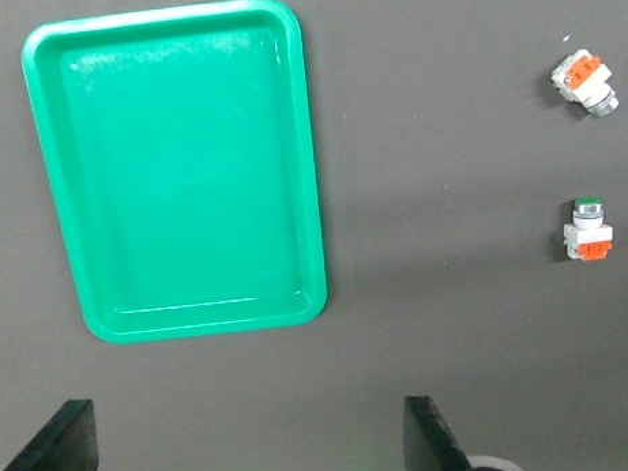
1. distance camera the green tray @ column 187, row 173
I'd say 544 mm.
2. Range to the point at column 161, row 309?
The camera is 583 mm from the point at column 161, row 309.
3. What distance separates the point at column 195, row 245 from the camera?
Around 567 mm.
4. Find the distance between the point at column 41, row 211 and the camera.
It's about 545 mm away.
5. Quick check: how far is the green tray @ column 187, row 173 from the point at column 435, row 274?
Best guess: 292 mm.
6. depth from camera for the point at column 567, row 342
633 mm, roughly.
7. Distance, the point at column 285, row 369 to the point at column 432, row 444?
About 512 mm.
